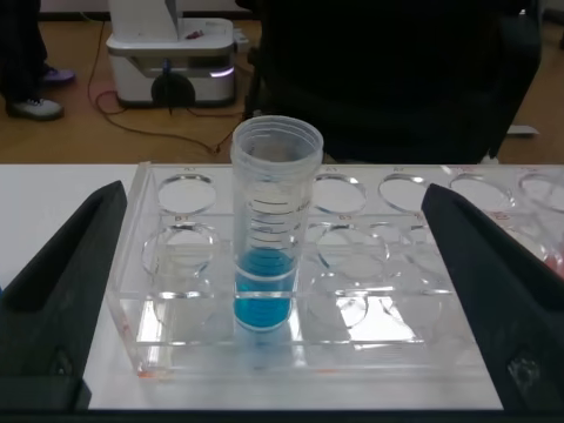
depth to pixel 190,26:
1796 mm
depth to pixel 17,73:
1539 mm
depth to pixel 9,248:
227 mm
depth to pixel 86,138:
1555 mm
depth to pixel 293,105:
871 mm
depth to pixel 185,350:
190 mm
